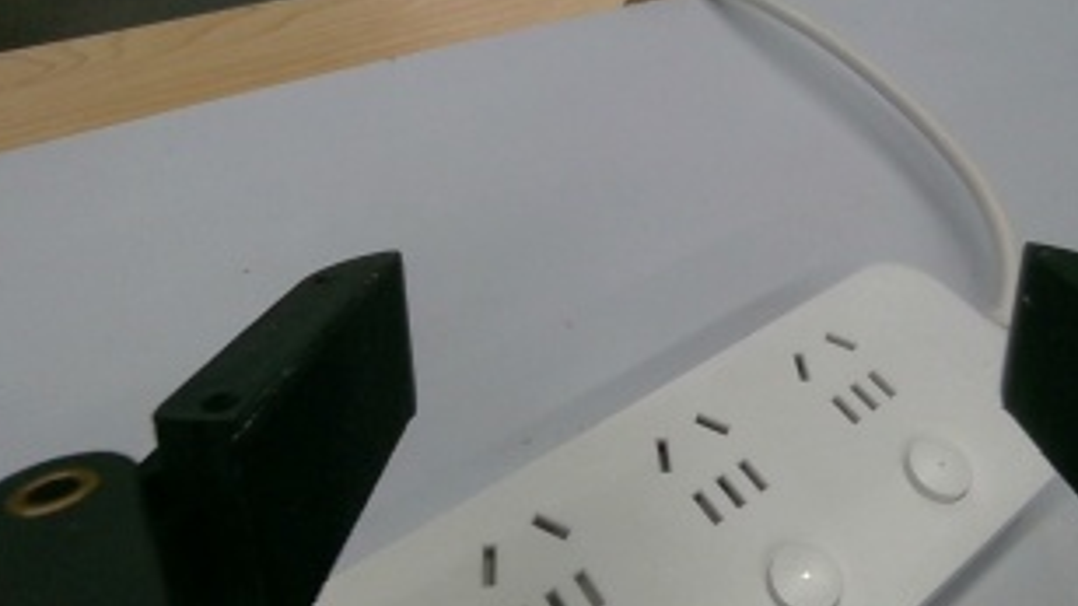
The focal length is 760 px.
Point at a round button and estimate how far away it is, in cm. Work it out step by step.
Location: (803, 569)
Edges: (771, 566), (837, 599)
Size in pixels = sqrt((837 - 771)^2 + (599 - 566)^2) = 74 px
Actual size: about 1.4 cm
Distance = focal length * actual size / size in pixels = 760 * 1.4 / 74 = 14.4 cm
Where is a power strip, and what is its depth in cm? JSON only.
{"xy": [747, 527], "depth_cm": 15.3}
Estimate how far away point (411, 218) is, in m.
0.241
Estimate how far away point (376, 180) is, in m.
0.250
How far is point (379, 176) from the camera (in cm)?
25.1
